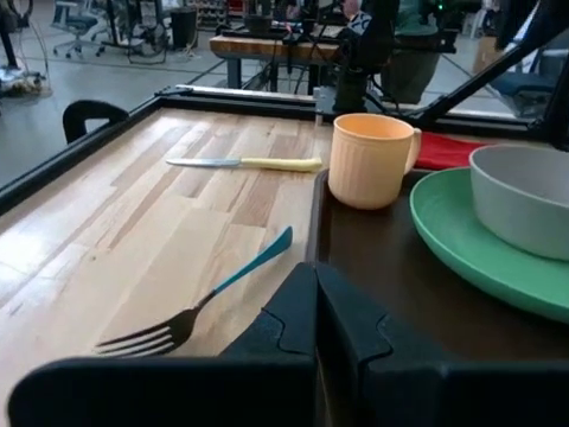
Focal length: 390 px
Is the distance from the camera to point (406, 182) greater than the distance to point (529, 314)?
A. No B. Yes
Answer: B.
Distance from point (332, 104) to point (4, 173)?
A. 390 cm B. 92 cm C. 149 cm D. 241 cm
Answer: D.
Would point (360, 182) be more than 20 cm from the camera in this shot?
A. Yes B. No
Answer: A.
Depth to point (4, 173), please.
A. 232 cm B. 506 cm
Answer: A.
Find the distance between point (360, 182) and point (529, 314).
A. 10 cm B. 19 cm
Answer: B.
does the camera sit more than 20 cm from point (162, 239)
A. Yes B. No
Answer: A.
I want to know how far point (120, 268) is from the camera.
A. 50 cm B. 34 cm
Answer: B.
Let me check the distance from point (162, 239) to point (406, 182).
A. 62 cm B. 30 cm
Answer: B.
